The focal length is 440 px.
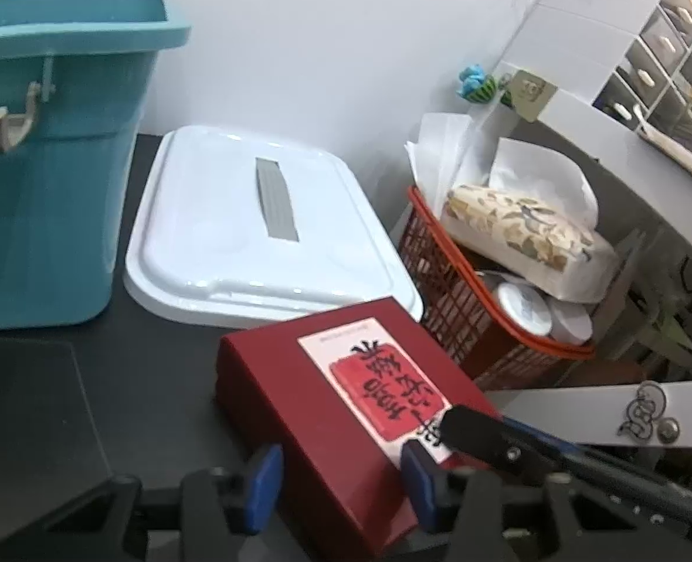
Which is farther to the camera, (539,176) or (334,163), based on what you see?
(334,163)

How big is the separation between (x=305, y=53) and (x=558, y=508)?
443 millimetres

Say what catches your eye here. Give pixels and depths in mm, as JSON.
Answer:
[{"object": "white lid", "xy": [240, 229], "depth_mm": 285}, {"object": "white shelf", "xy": [638, 182], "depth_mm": 255}, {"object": "teal bin", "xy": [5, 200], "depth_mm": 132}, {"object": "dark red box", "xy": [298, 405], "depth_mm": 164}]

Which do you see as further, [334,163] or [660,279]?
[660,279]

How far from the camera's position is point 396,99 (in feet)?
1.486

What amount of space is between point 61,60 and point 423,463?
17.2 centimetres

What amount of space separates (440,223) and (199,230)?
0.696 ft

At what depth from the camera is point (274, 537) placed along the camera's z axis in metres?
0.153

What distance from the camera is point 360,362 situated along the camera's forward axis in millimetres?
195

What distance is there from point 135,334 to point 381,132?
14.37 inches

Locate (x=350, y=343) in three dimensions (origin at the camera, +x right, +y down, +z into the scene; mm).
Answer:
(2, 29, 203)

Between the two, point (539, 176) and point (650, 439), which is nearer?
point (650, 439)

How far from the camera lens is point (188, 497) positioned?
0.263 ft

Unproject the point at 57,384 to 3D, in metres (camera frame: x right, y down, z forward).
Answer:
(-0.136, 0.043, 0.166)

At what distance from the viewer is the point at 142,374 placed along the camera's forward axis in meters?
0.192

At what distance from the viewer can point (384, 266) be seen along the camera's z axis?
1.039ft

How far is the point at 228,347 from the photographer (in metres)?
0.179

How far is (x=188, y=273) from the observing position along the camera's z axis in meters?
0.232
